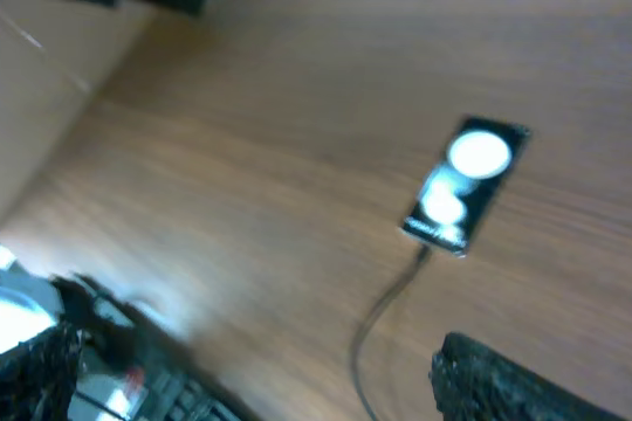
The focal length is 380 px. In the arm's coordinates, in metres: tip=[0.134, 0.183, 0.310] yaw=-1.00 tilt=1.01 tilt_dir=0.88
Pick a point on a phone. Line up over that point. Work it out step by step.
Phone: at (486, 145)
Spot straight below the gripper: (411, 402)
Error right in the picture ≈ 0.126 m
Error up in the picture ≈ 0.257 m
Picture right, in the arm's axes = (cos(yaw), sin(yaw)) = (cos(-1.00), sin(-1.00)) = (0.540, -0.841)
Picture up, in the arm's axes = (-sin(yaw), cos(yaw)) = (0.841, 0.540)
Move = error right · picture right + error up · picture up = 0.126 · (0.540, -0.841) + 0.257 · (0.841, 0.540) = (0.284, 0.033) m
Target = tip + move = (0.134, 0.183) + (0.284, 0.033) = (0.418, 0.216) m
Distance to move = √(0.284² + 0.033²) = 0.286 m
Already lined up (within 0.02 m)? 0.286 ≥ 0.02, so no
